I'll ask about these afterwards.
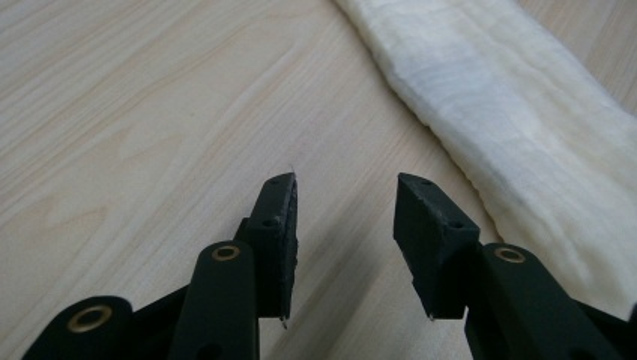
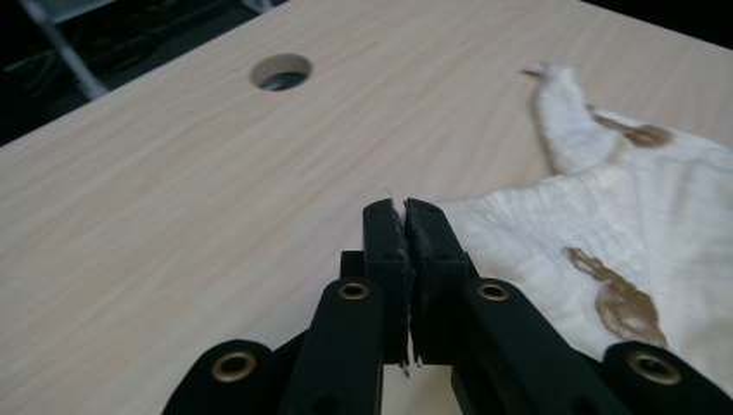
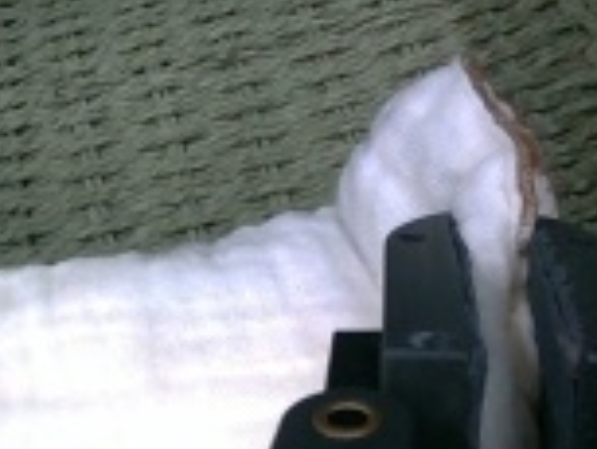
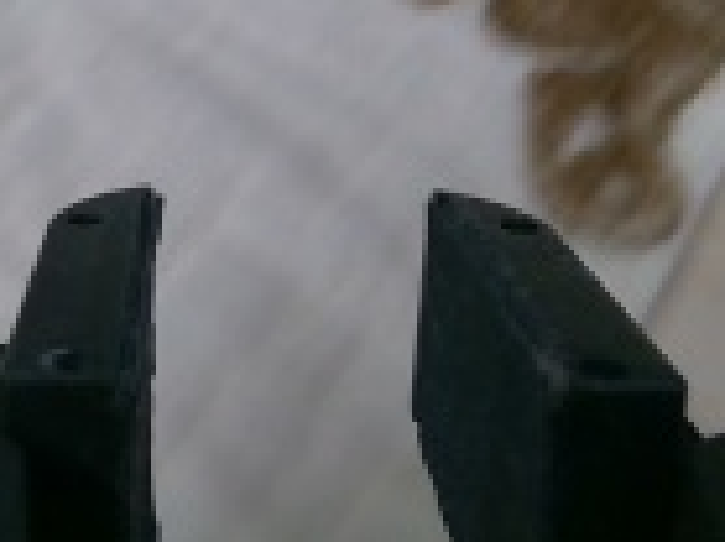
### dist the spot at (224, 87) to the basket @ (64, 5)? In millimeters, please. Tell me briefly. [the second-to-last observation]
That's roughly 67 mm.

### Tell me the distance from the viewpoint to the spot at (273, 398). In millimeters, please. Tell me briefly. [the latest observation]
That's 156 mm.

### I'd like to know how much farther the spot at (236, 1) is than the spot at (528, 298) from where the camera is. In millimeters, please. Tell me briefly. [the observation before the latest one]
The spot at (236, 1) is farther by 210 mm.

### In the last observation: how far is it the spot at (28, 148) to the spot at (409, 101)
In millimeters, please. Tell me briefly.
I'd say 60 mm.

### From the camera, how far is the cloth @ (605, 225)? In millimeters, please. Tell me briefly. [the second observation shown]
About 210 mm from the camera.

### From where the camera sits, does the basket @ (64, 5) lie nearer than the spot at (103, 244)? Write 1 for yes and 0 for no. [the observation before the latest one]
0

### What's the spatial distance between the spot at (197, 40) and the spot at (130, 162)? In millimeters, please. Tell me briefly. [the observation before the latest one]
~50 mm

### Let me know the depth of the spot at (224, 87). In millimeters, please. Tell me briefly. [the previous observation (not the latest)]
Its depth is about 284 mm.

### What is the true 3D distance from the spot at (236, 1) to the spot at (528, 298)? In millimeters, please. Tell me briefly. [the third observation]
Roughly 231 mm.

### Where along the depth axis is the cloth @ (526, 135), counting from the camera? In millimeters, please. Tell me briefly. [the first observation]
Looks like 144 mm.

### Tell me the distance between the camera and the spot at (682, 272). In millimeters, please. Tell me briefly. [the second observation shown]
It's 192 mm away.

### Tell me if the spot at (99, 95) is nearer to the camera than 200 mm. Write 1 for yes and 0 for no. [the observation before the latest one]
0

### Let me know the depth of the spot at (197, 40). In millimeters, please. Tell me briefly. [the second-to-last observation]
Looks like 293 mm.

